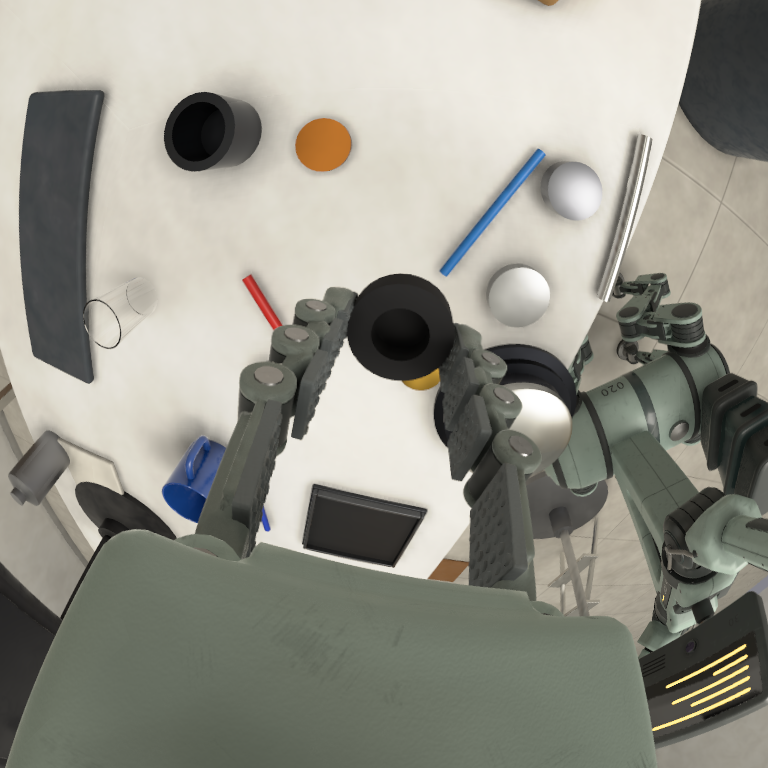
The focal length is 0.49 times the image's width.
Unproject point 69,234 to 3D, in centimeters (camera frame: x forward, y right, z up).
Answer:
(32.6, -39.0, 18.5)

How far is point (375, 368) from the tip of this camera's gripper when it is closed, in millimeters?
17

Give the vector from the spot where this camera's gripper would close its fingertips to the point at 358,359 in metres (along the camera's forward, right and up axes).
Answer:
(0.010, -0.016, -0.003)

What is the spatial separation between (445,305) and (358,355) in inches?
1.66

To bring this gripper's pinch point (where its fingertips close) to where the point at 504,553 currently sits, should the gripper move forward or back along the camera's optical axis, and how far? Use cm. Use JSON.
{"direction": "back", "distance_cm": 7.6}

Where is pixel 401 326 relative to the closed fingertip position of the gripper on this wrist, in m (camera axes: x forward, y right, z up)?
(0.013, 0.002, 0.011)

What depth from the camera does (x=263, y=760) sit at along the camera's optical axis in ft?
0.071

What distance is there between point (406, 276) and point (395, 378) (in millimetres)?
44

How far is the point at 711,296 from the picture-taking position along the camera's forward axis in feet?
3.412

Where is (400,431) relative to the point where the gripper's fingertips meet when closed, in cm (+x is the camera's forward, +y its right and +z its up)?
(32.5, 1.6, -7.4)

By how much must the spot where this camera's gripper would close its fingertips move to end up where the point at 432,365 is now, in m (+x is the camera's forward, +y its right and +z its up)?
(0.009, 0.015, -0.006)

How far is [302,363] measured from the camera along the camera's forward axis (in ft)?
0.344

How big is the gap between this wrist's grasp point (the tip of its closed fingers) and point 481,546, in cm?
8.5

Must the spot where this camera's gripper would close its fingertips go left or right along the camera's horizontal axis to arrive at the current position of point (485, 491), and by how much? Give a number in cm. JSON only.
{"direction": "right", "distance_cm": 2.3}

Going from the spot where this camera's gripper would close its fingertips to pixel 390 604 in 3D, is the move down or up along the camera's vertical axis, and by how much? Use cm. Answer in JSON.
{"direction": "down", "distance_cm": 4.2}

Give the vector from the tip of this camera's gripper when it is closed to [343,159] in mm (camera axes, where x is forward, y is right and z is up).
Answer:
(149, -42, 189)

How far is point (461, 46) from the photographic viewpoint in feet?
0.764

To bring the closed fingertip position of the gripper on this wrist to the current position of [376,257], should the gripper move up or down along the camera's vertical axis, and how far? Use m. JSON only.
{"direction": "up", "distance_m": 0.110}

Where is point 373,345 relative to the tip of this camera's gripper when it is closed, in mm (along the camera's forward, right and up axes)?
(6, -10, 2)

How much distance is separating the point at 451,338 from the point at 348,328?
4.2 cm
